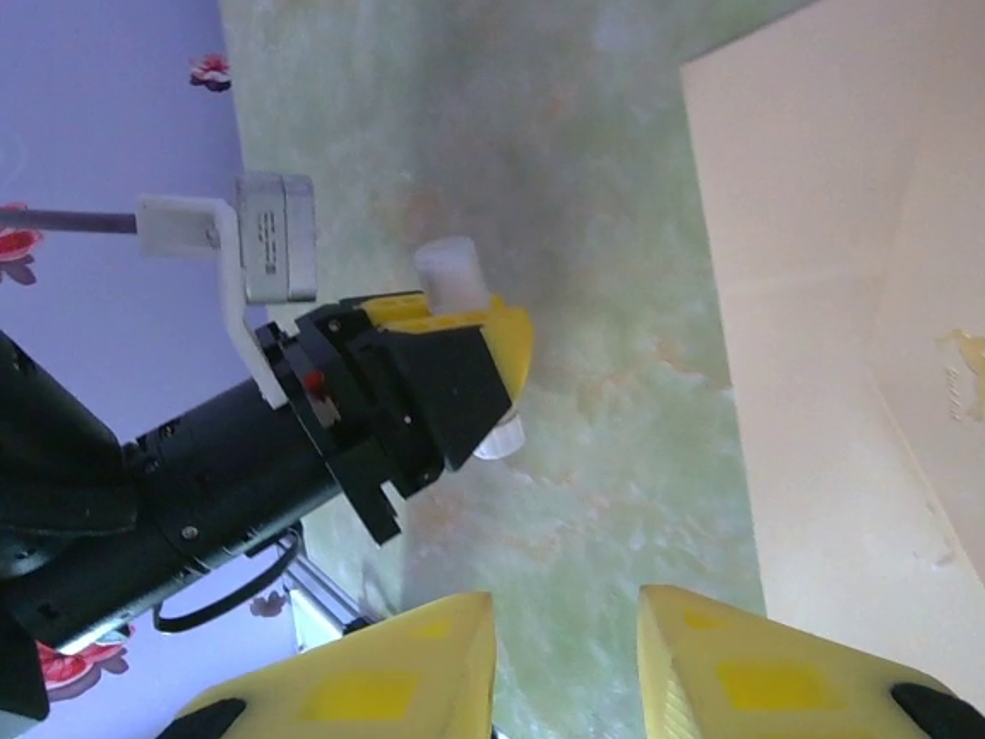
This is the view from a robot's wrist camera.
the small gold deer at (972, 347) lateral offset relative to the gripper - right: 11 cm
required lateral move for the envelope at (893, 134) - right
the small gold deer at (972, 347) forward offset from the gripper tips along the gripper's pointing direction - 10 cm
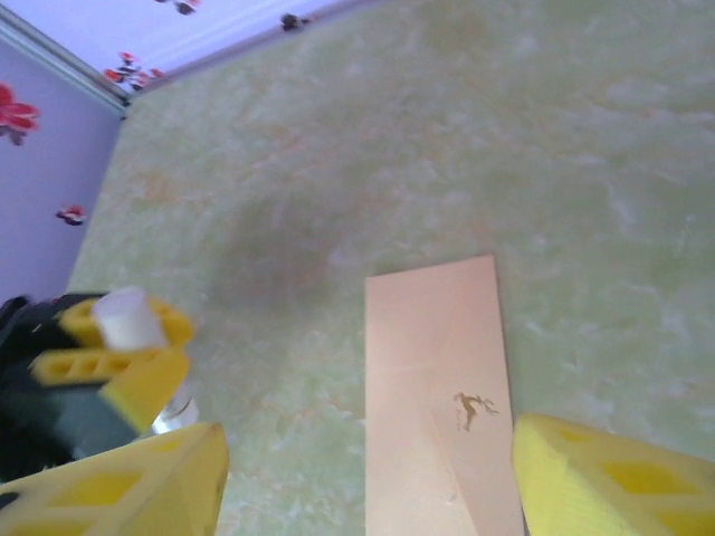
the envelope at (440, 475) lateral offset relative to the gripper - right: 5 cm
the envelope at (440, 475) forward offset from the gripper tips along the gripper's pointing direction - 14 cm
